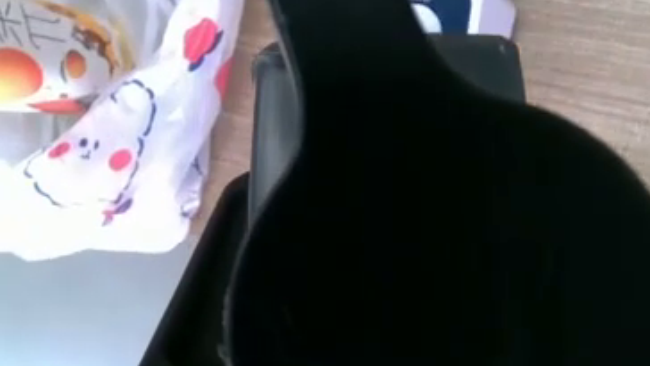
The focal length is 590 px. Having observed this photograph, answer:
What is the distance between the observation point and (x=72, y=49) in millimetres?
358

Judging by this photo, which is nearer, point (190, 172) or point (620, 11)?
point (620, 11)

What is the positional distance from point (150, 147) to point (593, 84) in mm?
234

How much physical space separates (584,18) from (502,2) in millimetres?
45

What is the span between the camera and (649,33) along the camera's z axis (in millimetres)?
273

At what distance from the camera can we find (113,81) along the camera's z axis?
385 mm

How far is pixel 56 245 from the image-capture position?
379 millimetres

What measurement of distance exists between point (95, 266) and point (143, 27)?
1103 mm

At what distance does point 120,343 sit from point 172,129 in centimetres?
112.8

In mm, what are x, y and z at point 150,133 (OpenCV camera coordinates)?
(-100, -29, 337)

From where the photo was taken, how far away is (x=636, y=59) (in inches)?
10.82

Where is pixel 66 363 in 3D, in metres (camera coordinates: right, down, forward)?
(-0.629, 0.439, 1.393)

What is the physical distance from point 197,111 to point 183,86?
0.017m

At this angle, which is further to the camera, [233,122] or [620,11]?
[233,122]

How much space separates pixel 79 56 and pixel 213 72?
0.315 ft

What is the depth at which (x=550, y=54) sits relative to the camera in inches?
11.47

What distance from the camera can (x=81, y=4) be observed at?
0.414 meters

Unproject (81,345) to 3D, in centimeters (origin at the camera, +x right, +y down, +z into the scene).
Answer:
(-58.5, 38.9, 137.4)

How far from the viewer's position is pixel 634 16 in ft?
0.904

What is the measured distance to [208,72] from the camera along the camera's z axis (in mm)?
327
